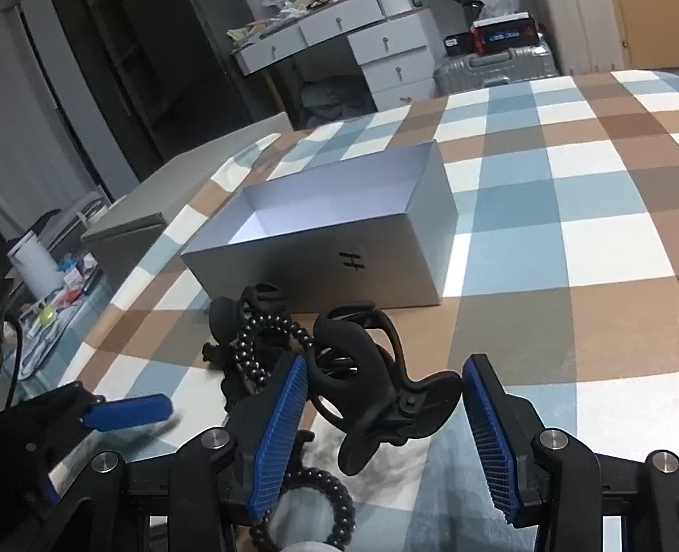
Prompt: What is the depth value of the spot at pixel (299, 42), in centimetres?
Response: 159.9 centimetres.

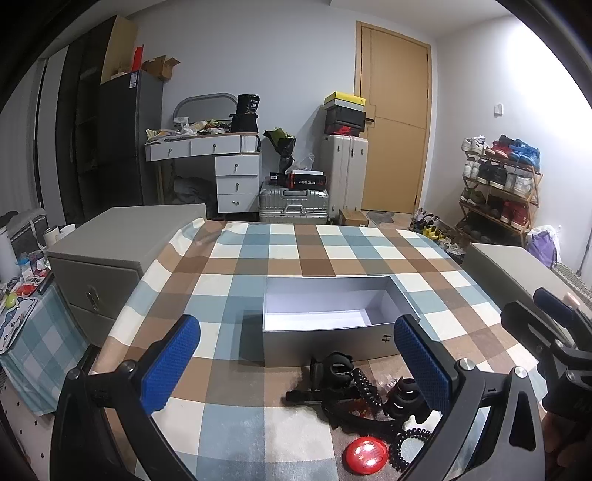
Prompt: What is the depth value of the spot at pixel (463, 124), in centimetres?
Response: 144.0 centimetres.

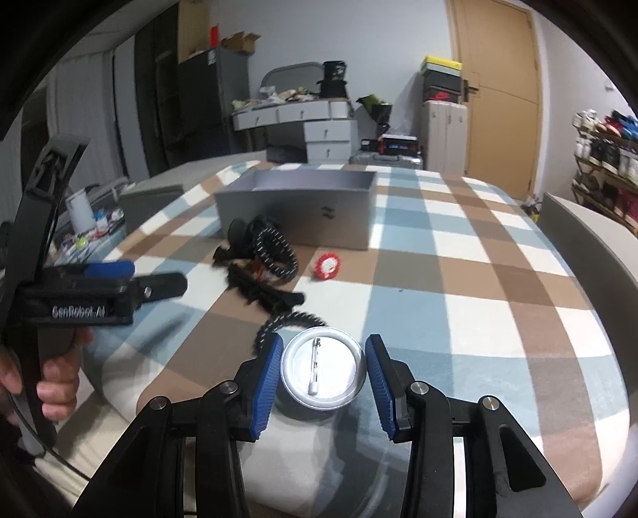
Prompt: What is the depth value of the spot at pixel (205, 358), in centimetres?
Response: 15.0 centimetres.

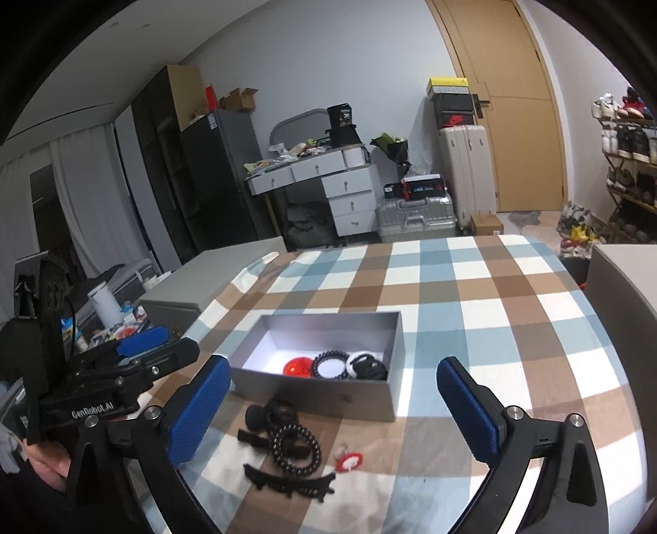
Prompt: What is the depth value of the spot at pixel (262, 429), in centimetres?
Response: 23.3 centimetres.

